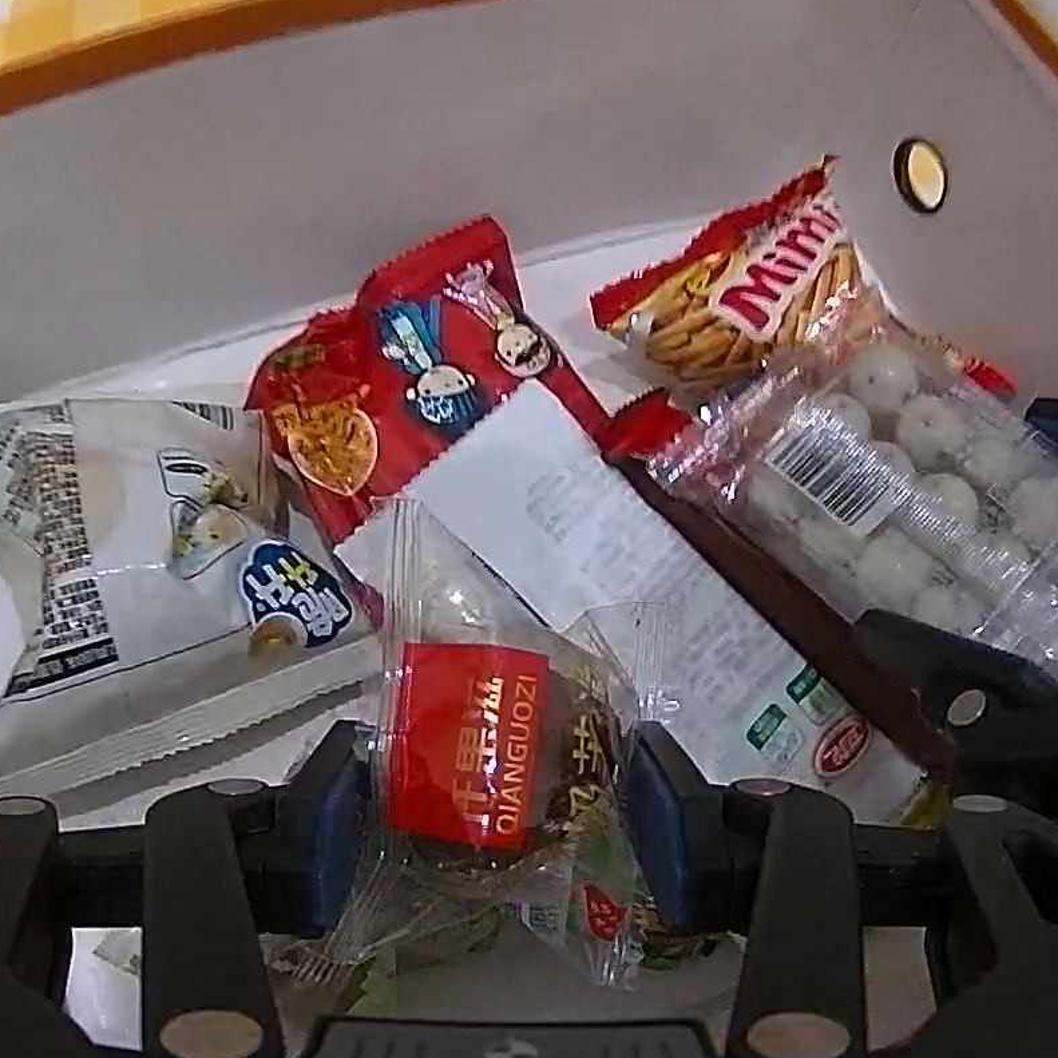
1. Should the white printed pouch go down or up in the frame in order to reach the red cartoon packet?
Options: down | up
up
2. Which direction on screen, down or up, brings the orange-rimmed box at pixel x=316, y=99 to the red cartoon packet?
Options: up | down
down
3. Horizontally in the photo, is the path from the grey-white snack bag at pixel x=117, y=581 to the white printed pouch to the right or to the left?
Options: left | right
right
